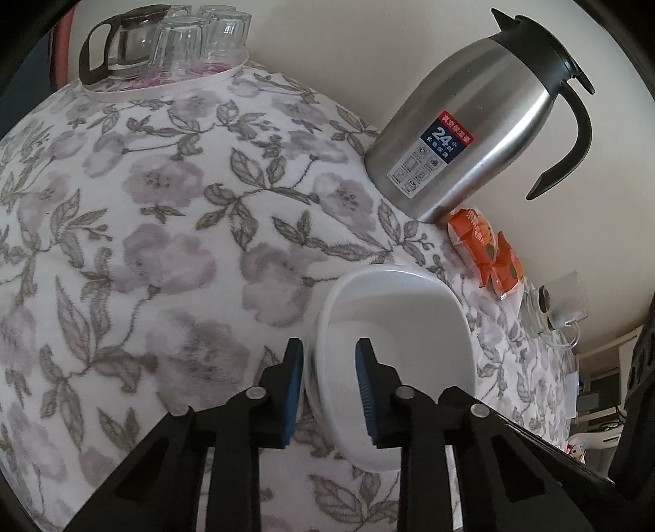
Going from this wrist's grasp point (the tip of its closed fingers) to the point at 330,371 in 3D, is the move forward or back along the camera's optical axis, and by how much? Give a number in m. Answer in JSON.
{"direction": "forward", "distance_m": 0.033}

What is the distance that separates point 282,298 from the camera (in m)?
0.17

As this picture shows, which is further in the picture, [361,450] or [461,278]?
[461,278]

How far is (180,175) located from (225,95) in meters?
0.15

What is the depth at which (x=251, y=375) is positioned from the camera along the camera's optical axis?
0.14 meters

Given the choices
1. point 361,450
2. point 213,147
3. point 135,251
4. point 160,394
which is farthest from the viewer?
point 213,147

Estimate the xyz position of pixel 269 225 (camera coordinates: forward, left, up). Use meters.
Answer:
(0.185, 0.044, 0.043)

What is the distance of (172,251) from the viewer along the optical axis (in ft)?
0.48

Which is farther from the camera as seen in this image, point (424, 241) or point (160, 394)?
point (424, 241)

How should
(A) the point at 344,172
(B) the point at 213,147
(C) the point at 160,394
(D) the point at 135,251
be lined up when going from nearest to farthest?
(C) the point at 160,394
(D) the point at 135,251
(B) the point at 213,147
(A) the point at 344,172

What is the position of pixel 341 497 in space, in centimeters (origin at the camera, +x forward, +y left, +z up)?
(12.8, -1.0, -15.2)

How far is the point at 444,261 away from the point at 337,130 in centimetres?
20.6

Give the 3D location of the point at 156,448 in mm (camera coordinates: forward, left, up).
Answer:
(48, 49, -48)

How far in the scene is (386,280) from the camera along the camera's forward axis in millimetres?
142

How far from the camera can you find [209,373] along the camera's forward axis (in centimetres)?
13.1

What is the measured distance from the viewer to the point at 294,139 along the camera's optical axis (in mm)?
237

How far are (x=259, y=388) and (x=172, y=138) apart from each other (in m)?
0.23

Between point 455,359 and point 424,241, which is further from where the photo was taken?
point 424,241

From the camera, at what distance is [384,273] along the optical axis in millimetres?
135

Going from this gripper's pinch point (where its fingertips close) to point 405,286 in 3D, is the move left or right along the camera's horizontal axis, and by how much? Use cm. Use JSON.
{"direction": "right", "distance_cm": 4.9}

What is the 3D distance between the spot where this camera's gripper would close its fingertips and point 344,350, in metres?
0.05

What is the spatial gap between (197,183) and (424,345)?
0.696 feet

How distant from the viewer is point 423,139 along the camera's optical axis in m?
0.19

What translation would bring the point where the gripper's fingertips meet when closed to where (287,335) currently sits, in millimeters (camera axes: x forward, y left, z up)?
(30, 25, -1)

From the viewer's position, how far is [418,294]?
6.02 inches

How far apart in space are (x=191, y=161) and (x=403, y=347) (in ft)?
0.77

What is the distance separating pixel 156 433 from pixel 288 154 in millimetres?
244
